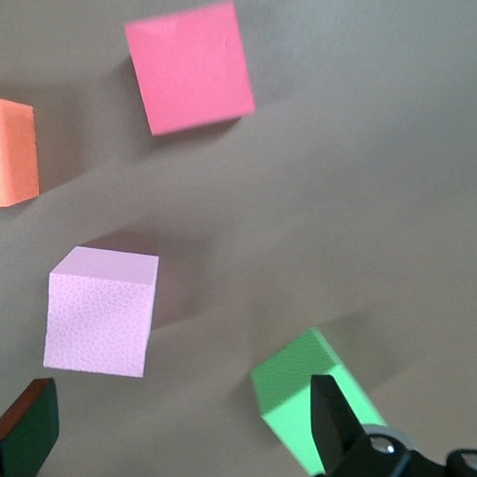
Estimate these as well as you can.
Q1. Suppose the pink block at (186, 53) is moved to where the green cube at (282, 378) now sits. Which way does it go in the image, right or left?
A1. right

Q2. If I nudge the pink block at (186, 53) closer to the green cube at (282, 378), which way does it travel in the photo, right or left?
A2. right

